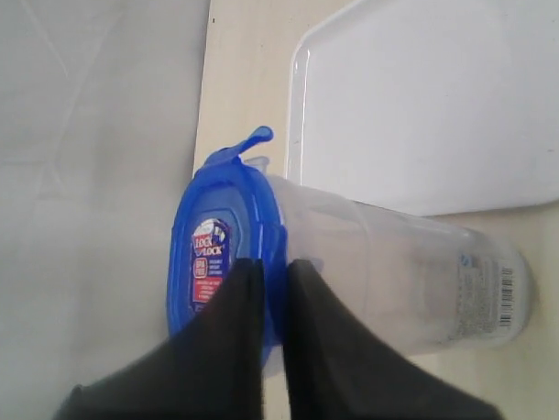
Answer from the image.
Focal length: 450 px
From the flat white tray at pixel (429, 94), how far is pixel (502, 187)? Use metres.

I get 0.088 metres.

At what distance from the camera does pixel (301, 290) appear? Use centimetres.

10.0 centimetres from the camera.

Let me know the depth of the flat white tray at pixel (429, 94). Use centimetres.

Roughly 31.4 centimetres from the viewpoint.

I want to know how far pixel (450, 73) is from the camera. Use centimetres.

Roughly 30.1 centimetres.

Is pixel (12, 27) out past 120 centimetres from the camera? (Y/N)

N.

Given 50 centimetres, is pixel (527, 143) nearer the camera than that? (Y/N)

Y.

